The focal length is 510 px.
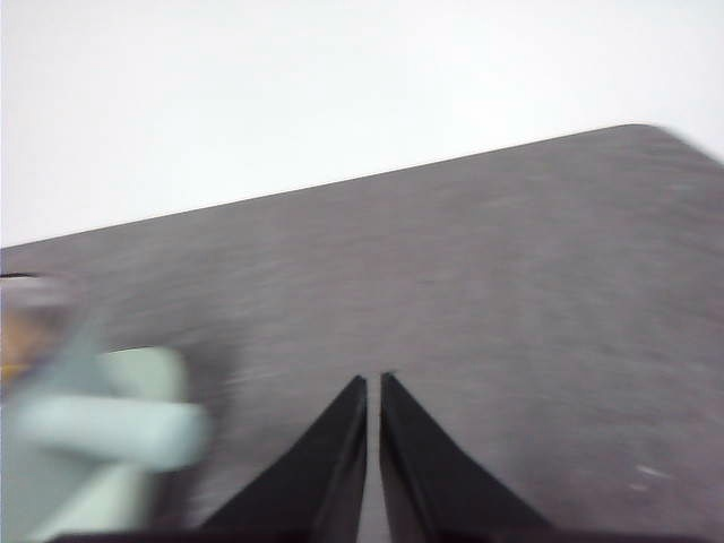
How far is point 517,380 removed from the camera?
38.0cm

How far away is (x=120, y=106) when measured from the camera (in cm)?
66.5

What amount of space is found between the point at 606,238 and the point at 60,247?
690 mm

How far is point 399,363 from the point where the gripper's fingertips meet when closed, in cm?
29.5

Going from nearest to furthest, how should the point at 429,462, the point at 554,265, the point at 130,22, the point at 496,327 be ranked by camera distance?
the point at 429,462
the point at 496,327
the point at 554,265
the point at 130,22

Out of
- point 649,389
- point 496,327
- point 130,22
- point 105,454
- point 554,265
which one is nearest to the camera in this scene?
point 105,454

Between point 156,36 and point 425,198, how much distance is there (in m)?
0.385

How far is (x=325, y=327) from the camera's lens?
0.467m

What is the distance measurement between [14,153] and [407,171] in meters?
0.531

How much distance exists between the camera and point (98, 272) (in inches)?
24.64

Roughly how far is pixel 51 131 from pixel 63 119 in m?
0.026

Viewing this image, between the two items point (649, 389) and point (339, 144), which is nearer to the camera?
point (649, 389)

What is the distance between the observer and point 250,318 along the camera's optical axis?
0.498 metres

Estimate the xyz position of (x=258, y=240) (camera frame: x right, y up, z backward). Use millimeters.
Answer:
(-139, 37, -628)

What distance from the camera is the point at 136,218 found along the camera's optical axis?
2.441 feet

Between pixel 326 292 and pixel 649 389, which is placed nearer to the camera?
pixel 649 389

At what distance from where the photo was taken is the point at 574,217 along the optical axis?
55.3 centimetres

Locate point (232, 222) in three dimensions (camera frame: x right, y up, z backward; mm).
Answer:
(-186, 64, -684)

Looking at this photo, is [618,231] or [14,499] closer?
[14,499]

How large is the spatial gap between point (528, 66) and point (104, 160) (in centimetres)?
58.3

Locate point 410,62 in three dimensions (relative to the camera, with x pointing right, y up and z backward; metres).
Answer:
(0.050, 0.269, -0.663)

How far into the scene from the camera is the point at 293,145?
0.708m

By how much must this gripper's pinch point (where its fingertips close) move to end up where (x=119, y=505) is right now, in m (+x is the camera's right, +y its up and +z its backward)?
(-0.140, -0.100, -0.159)

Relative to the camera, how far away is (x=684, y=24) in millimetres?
656

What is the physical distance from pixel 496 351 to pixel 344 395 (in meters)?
0.319

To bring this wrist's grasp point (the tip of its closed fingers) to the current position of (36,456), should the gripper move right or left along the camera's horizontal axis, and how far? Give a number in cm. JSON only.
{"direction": "left", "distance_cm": 17.3}

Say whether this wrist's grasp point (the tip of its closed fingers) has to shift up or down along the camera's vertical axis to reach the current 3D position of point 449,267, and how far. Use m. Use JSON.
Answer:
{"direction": "up", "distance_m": 0.032}
